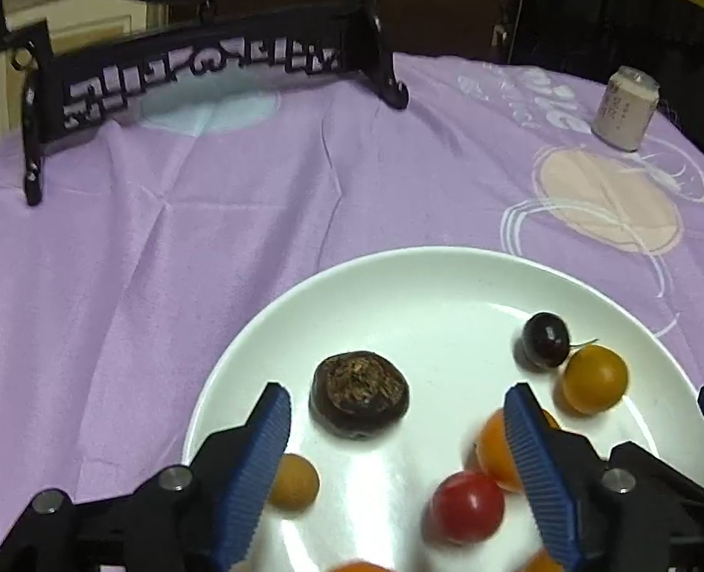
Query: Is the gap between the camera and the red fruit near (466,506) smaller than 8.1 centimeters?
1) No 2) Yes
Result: 1
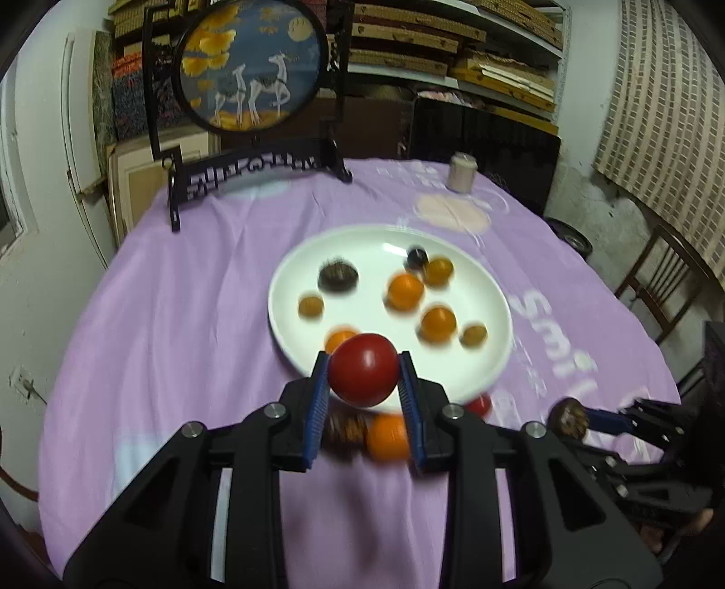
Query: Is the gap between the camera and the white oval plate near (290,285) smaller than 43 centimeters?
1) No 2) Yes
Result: 2
